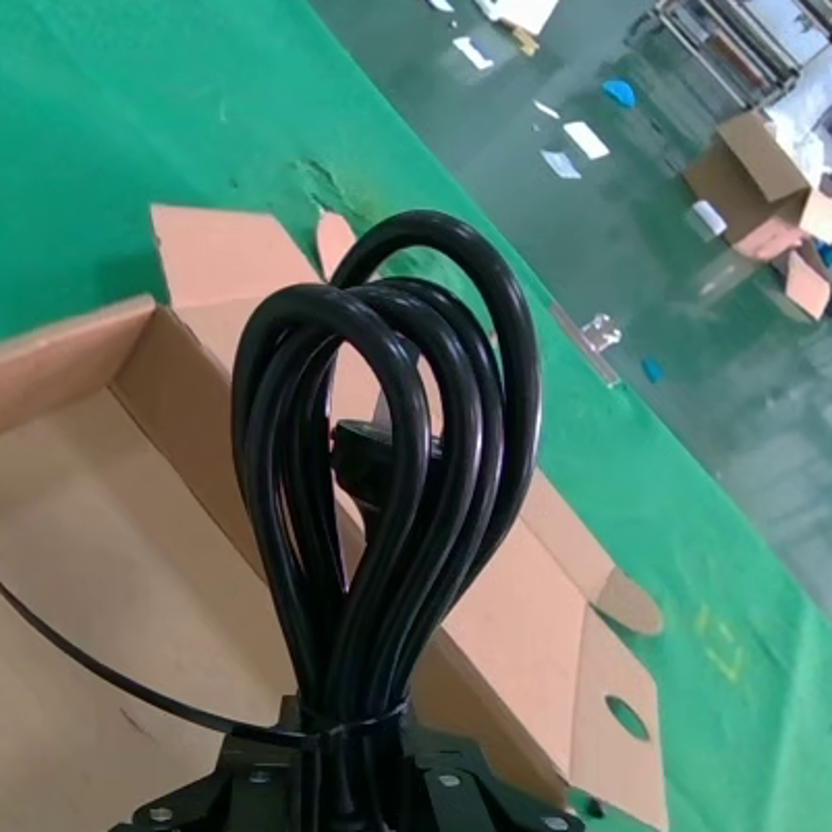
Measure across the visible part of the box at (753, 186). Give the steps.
Real size ≈ 63.0 cm
Endpoints: (715, 144), (800, 240)
Size in pixels = √((800 - 715)² + (240 - 144)²) = 128 px
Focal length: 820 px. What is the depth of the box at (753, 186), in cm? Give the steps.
Depth = focal length × real size / size in pixels = 820 × 63.0 / 128 = 403.6 cm
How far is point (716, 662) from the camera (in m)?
0.491
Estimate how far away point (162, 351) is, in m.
0.317
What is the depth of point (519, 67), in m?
3.674
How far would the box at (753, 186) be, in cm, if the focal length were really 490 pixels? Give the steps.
Depth = focal length × real size / size in pixels = 490 × 63.0 / 128 = 241.2 cm
